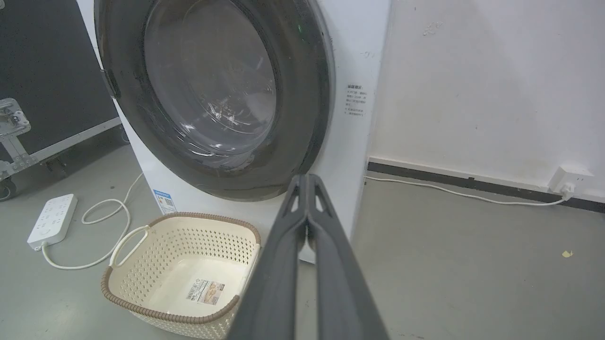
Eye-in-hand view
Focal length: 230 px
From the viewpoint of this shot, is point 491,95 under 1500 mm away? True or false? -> true
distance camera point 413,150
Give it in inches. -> roughly 35.7 in
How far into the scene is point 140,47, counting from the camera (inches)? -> roughly 17.6 in
